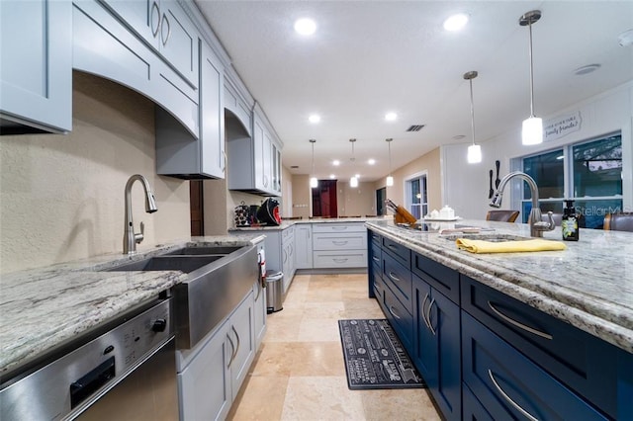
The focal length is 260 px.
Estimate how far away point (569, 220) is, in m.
1.234
